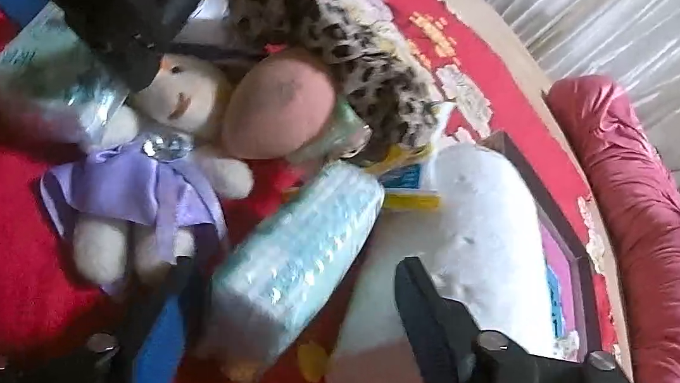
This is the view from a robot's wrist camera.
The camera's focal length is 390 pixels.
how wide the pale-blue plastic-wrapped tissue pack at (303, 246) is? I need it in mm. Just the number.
30
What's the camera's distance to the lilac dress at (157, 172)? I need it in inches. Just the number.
4.7
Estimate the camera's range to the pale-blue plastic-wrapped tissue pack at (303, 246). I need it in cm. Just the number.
10.9
